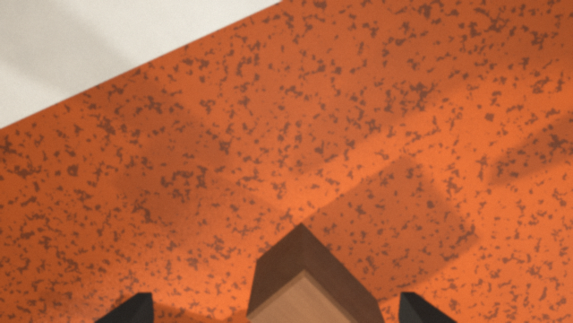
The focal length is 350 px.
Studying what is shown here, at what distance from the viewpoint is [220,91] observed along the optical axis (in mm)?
145

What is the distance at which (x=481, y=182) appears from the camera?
0.502ft

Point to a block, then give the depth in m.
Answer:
[307,285], 0.118 m

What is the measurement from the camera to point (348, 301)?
0.430 feet

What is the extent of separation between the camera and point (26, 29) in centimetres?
14.1

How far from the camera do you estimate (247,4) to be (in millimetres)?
138

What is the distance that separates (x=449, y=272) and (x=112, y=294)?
6.40 inches

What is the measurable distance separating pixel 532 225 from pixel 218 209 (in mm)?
143

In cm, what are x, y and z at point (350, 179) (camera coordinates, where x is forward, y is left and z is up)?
(15.4, -2.8, -0.8)

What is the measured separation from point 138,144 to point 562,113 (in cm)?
18.1

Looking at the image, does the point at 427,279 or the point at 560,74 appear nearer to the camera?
the point at 560,74

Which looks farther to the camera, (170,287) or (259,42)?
(170,287)

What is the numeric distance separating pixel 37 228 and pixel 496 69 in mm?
214

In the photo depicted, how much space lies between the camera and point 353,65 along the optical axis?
142 millimetres

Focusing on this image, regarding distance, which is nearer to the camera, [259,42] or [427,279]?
[259,42]

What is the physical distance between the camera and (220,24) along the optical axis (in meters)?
0.139

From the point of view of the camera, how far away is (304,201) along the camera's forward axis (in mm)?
156

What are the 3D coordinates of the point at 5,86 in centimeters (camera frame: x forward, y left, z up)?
(14.6, 11.9, 3.2)
